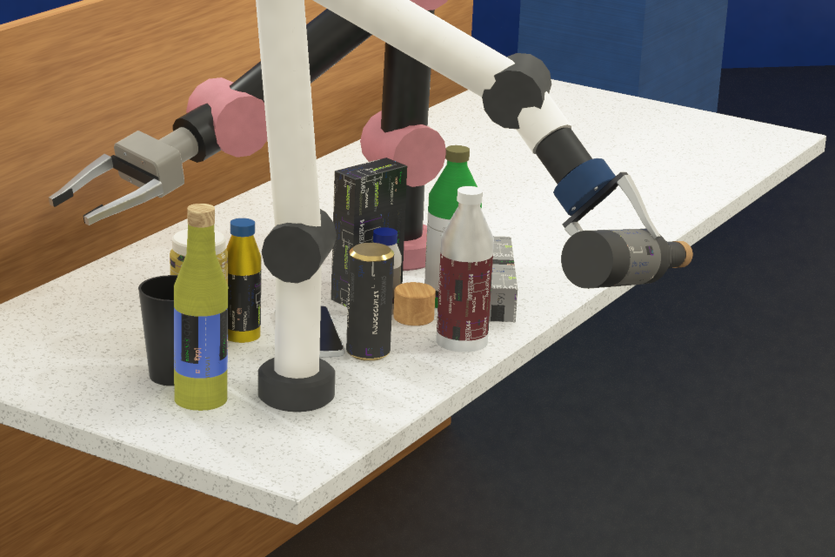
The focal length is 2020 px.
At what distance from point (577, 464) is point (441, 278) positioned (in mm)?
1414

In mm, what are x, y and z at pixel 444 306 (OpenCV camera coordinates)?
(33, 34, 2442)

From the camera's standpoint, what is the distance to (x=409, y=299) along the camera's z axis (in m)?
2.507

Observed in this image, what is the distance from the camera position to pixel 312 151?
219.9 centimetres

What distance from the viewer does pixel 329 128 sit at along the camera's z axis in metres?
3.282

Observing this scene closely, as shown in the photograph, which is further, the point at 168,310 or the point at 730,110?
the point at 730,110

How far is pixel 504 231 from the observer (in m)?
2.845

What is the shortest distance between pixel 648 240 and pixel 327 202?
2.845 ft

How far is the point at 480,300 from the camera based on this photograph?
7.986ft

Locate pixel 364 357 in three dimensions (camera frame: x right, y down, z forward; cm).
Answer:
(-6.3, 9.4, 241.2)

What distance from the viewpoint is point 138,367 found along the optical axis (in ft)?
7.786

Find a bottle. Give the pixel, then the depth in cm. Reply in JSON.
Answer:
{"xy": [243, 282], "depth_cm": 242.2}

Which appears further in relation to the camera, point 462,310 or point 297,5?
point 462,310

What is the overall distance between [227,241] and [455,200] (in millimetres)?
394

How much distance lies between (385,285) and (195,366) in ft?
0.864

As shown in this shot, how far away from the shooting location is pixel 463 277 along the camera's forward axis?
7.929 feet

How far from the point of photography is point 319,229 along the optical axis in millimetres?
2229

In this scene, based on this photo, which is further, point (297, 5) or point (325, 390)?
point (325, 390)
